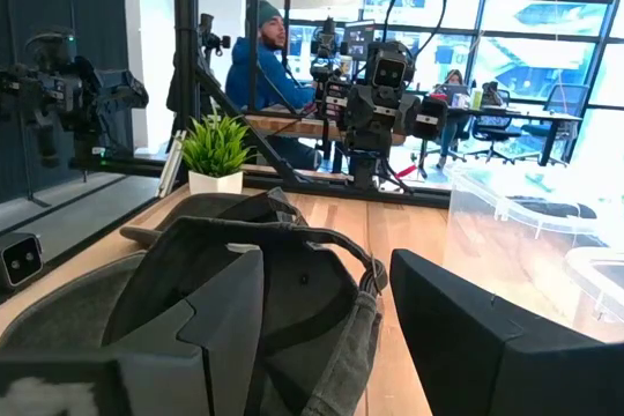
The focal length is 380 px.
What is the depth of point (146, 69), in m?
3.518
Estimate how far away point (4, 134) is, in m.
2.625
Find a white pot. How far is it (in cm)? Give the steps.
Location: (205, 184)
Edges: (190, 183), (242, 183)
Apparent size = 242 − 190 = 52 px
Real size ≈ 8.7 cm
Distance = focal length × real size / apparent size = 380 × 8.7 / 52 = 63.6 cm
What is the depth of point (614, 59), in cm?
376.3
